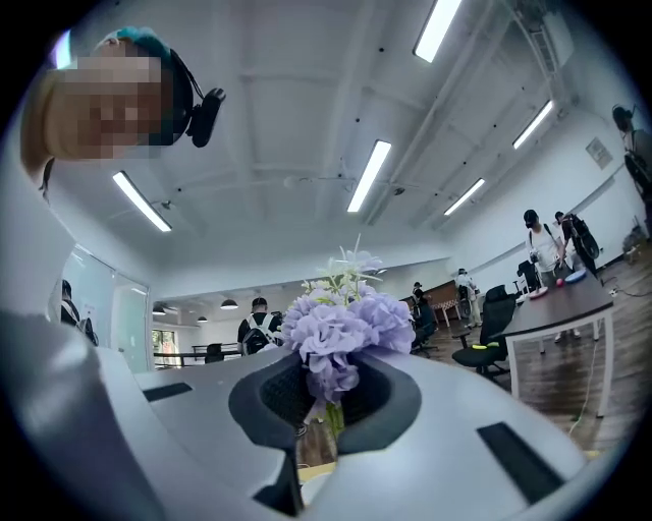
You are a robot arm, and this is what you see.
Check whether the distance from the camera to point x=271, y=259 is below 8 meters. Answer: yes
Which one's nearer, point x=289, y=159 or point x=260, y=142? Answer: point x=260, y=142
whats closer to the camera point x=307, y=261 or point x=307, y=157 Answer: point x=307, y=157
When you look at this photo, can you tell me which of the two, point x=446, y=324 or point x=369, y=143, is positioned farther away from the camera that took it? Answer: point x=446, y=324
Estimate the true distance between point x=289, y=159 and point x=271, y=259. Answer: 2.12 meters
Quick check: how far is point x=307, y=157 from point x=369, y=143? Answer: 1.18 meters
